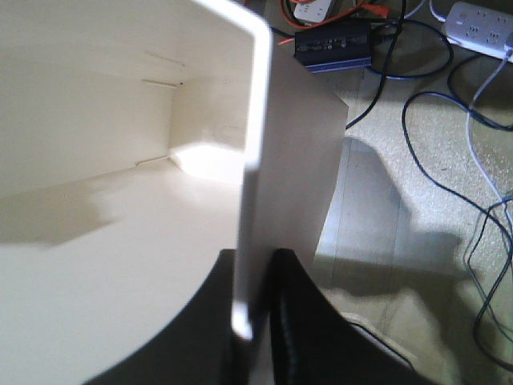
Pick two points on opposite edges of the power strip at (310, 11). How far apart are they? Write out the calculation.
True span ≈ 8.4 cm
Opposite edges: (294, 11), (329, 11)
Span in the image = 329 - 294 = 35 px
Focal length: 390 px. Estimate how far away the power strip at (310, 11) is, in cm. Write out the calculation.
Depth = focal length × true span / span in the image = 390 × 8.4 / 35 = 93.6 cm
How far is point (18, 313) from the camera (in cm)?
21.6
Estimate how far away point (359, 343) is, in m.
0.07
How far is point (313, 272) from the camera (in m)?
0.93
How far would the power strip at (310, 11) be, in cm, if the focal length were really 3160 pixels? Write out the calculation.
Depth = focal length × true span / span in the image = 3160 × 8.4 / 35 = 758.4 cm
